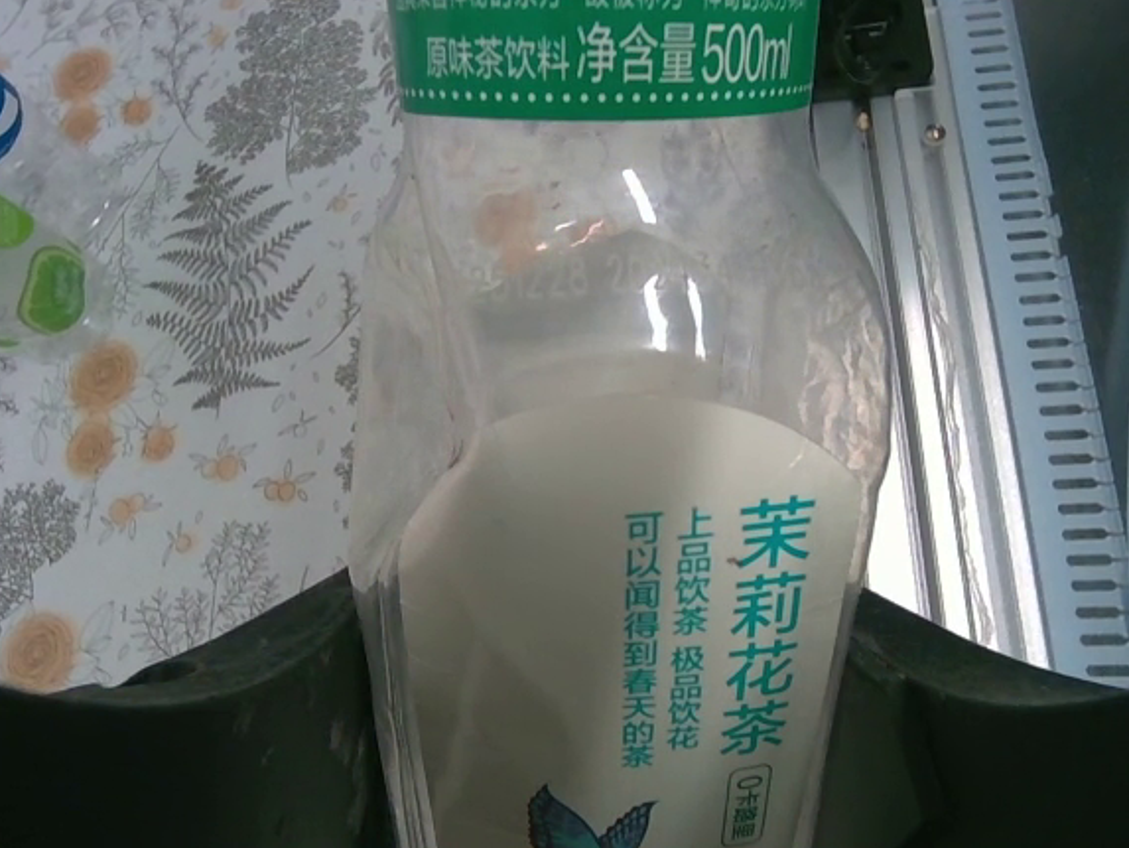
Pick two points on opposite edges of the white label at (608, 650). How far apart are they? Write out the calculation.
Physical size ~ 4.2 cm
Edge pixels: (408, 650), (832, 650)
Size in pixels = 832 - 408 = 424 px
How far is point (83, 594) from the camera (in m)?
0.384
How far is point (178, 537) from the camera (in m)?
0.386
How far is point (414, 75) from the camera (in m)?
0.068
